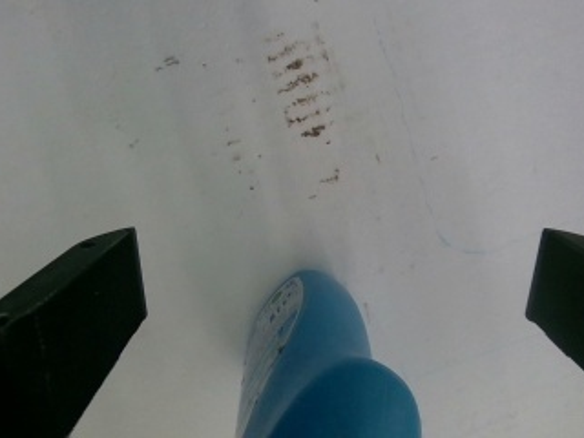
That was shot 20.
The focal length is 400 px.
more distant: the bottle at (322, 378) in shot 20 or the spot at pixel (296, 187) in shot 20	the spot at pixel (296, 187) in shot 20
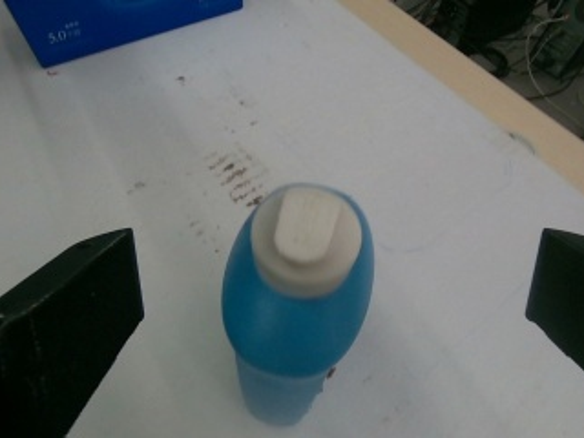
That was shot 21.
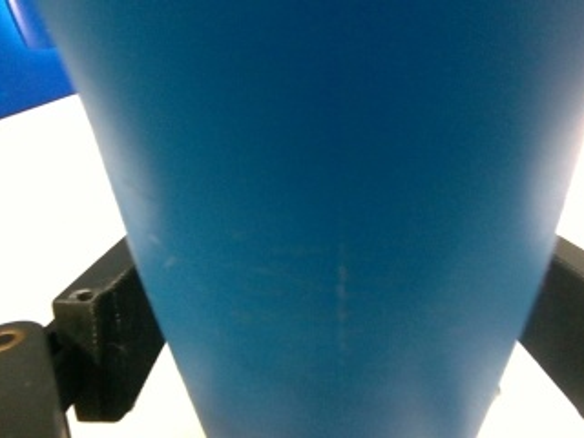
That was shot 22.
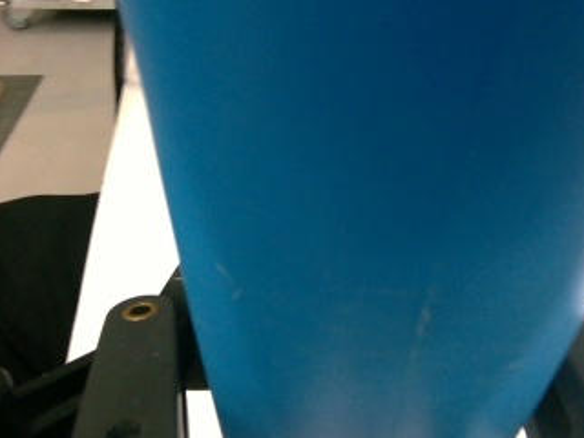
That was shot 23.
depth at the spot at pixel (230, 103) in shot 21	41.3 cm
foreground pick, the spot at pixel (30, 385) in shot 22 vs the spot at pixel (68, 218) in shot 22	the spot at pixel (30, 385) in shot 22
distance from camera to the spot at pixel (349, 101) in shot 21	42.3 cm
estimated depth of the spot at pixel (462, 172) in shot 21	37.7 cm
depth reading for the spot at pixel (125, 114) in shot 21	39.7 cm
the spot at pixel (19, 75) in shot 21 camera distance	41.9 cm
